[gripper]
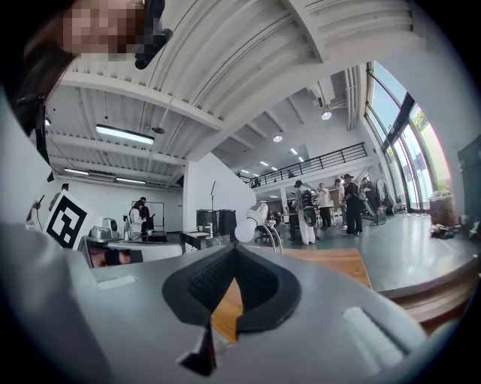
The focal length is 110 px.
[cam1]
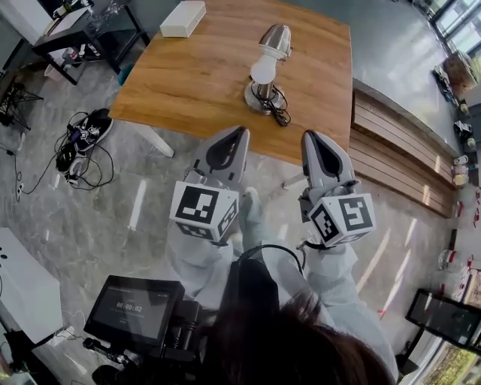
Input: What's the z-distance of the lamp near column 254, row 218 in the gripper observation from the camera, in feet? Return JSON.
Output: {"value_ft": 1.0}
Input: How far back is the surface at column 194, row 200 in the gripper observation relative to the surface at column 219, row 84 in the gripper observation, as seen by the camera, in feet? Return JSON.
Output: {"value_ft": 5.2}
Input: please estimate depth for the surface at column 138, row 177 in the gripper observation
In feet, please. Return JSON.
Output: {"value_ft": 12.4}
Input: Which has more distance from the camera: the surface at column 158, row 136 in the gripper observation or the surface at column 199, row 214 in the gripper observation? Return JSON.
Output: {"value": "surface at column 199, row 214 in the gripper observation"}
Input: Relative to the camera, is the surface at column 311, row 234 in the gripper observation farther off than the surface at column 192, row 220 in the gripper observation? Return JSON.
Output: {"value": false}
